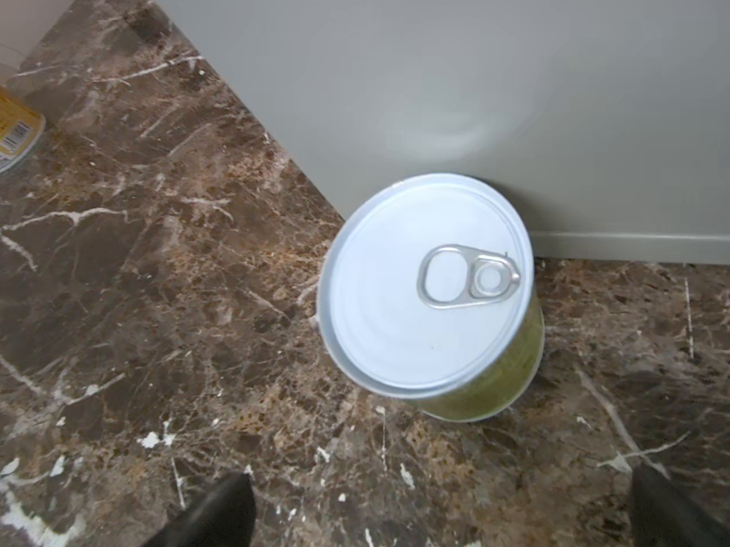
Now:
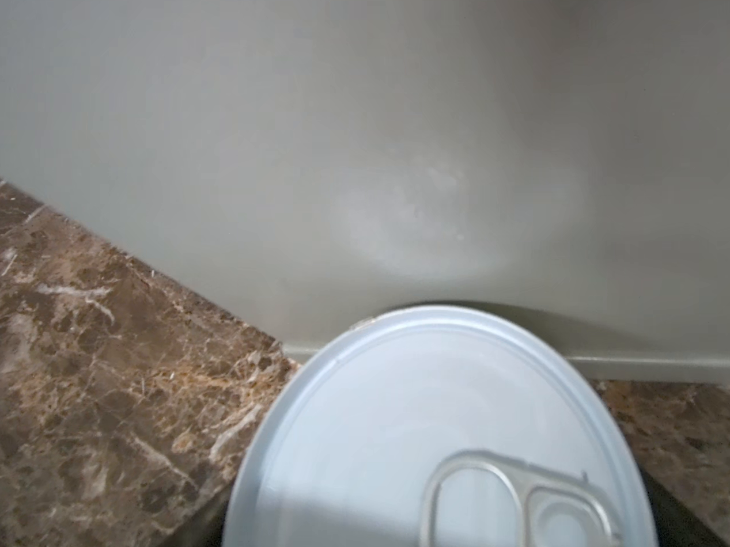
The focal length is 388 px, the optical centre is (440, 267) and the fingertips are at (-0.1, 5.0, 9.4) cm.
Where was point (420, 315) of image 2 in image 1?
[429, 181]
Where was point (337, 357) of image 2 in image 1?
[380, 201]
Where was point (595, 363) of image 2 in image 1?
[553, 238]
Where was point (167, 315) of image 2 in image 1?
[268, 217]
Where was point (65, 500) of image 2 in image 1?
[207, 325]
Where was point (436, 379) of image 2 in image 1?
[433, 210]
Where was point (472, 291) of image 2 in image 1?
[468, 170]
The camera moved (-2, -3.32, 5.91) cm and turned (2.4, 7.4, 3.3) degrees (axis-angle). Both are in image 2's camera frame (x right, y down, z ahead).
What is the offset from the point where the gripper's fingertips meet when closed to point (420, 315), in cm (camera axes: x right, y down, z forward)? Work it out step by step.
In image 1: (429, 181)
Lens distortion: small, but non-square pixels can throw off triangulation
Depth ≈ 8.2 cm
Right of the camera = (x − centre x) × depth ÷ focal length = (420 − 440) × 8.2 ÷ 388 = -0.4 cm
Down from the camera = (y − centre y) × depth ÷ focal length = (315 − 267) × 8.2 ÷ 388 = 1.0 cm
Offset = (right, down, depth) − fingertips = (-0.4, 1.0, 8.2) − (-0.1, 5.0, 9.4) = (-0.3, -4.0, -1.2) cm
Is that point where the fingertips would close? no
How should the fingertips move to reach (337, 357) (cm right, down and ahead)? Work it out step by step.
In image 1: (380, 201)
Lens distortion: small, but non-square pixels can throw off triangulation
Depth ≈ 8.2 cm
Right of the camera = (x − centre x) × depth ÷ focal length = (337 − 440) × 8.2 ÷ 388 = -2.2 cm
Down from the camera = (y − centre y) × depth ÷ focal length = (357 − 267) × 8.2 ÷ 388 = 1.9 cm
Offset = (right, down, depth) − fingertips = (-2.2, 1.9, 8.2) − (-0.1, 5.0, 9.4) = (-2.1, -3.1, -1.2) cm
Is that point where the fingertips would close? no
